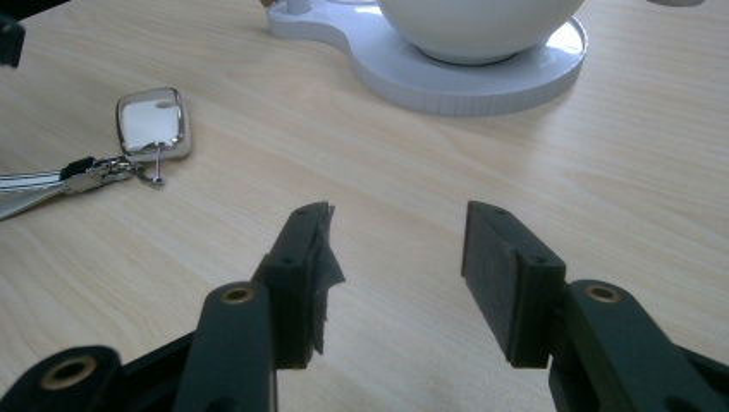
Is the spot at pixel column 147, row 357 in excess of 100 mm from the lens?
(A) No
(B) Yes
A

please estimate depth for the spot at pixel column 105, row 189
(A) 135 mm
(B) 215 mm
B

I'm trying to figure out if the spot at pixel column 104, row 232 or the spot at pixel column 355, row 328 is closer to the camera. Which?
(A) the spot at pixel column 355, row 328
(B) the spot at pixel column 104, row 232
A

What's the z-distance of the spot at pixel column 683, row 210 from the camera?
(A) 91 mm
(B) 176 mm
B

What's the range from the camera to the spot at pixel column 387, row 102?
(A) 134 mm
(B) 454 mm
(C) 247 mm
C

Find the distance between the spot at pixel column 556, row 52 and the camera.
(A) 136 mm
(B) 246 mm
B

